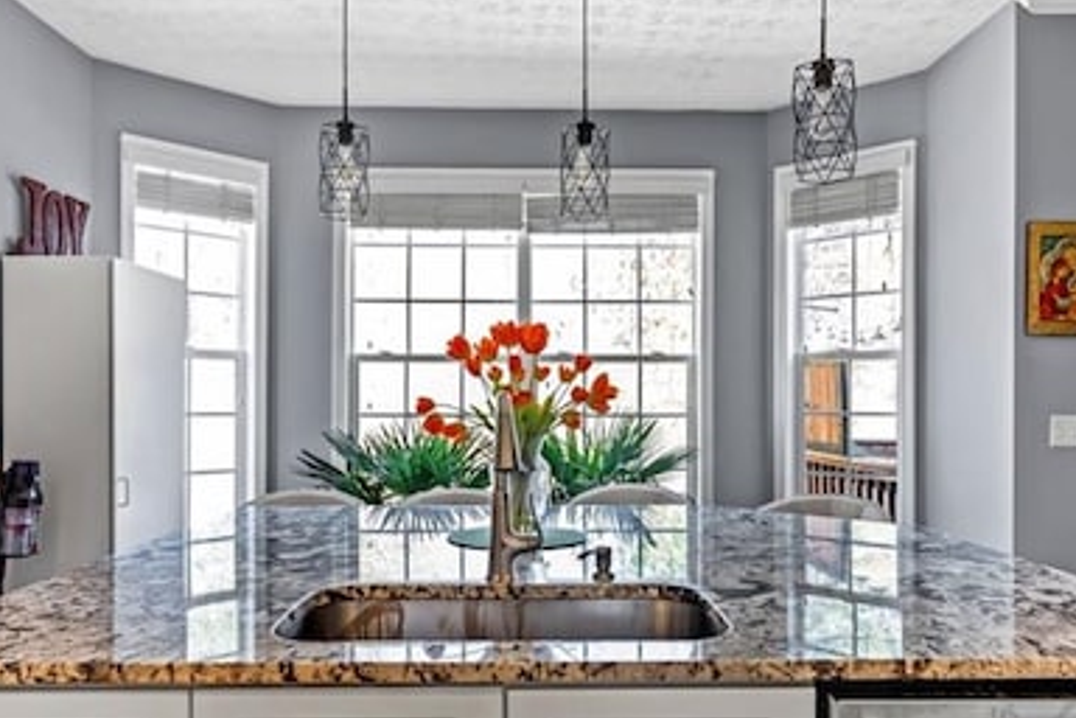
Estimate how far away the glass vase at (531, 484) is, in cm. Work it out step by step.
Edges: (539, 441), (525, 535)
Actual size ≈ 20.4 cm
Size in the image = sqrt((539 - 525)^2 + (535 - 441)^2) = 95 px
Focal length ≈ 940 px
Depth = focal length * actual size / size in the image = 940 * 20.4 / 95 = 201.9 cm
